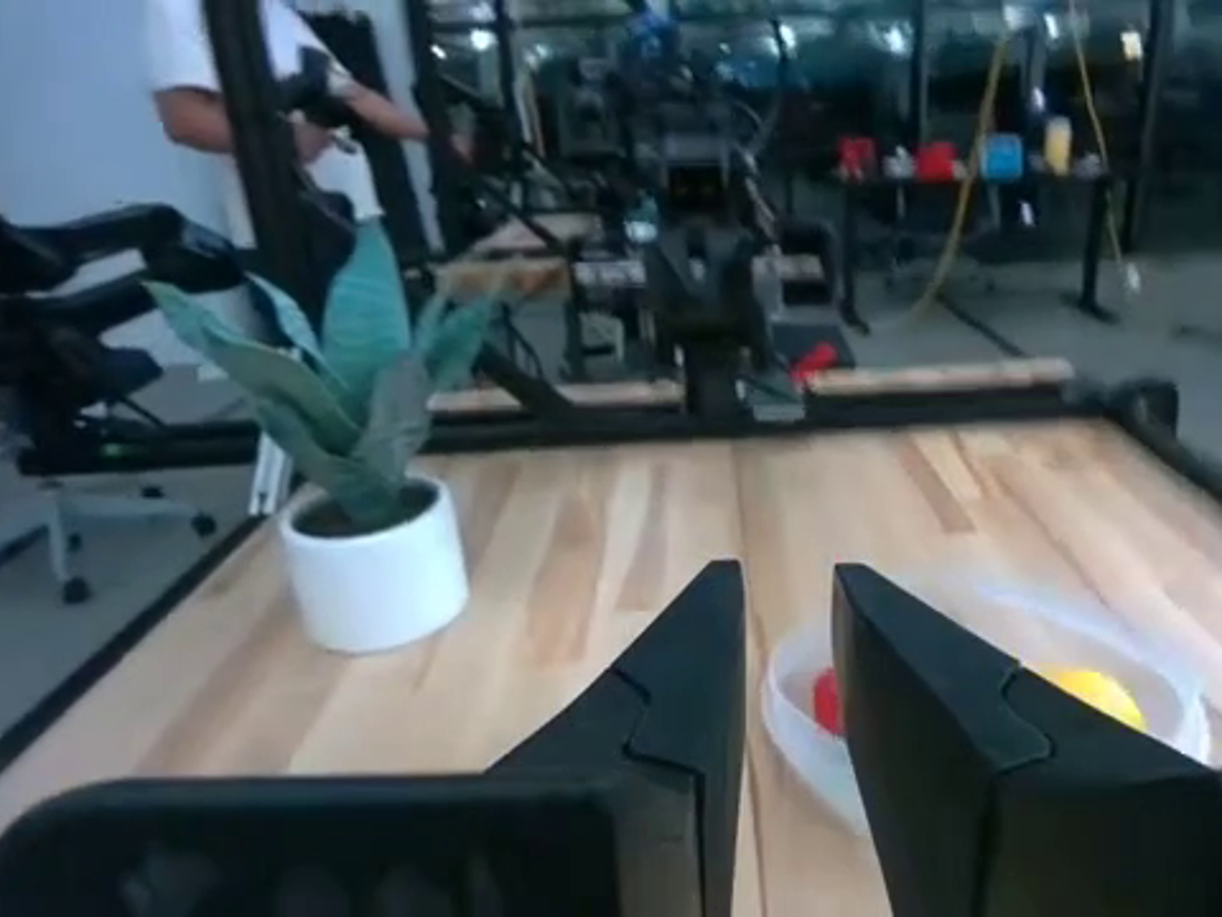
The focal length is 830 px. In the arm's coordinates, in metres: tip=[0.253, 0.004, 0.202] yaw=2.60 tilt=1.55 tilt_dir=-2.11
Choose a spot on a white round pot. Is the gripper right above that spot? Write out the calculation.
White round pot: at (378, 566)
Going straight down, the gripper lands: below the image
Gap right in the image: about -0.216 m
Gap up in the image: about 0.313 m
Image right, in the arm's axes = (cos(yaw), sin(yaw)) = (cos(2.60), sin(2.60)) = (-0.857, 0.516)
Image up, in the arm's axes = (-sin(yaw), cos(yaw)) = (-0.516, -0.857)
Move = gap right * image right + gap up * image up = -0.216 * (-0.857, 0.516) + 0.313 * (-0.516, -0.857) = (0.024, -0.380) m
Goal = tip + move = (0.253, 0.004) + (0.024, -0.380) = (0.277, -0.376) m
Length of the move = sqrt(0.024^2 + (-0.380)^2) = 0.381 m
Lined up (within 0.02 m)? 0.381 >= 0.02, so no
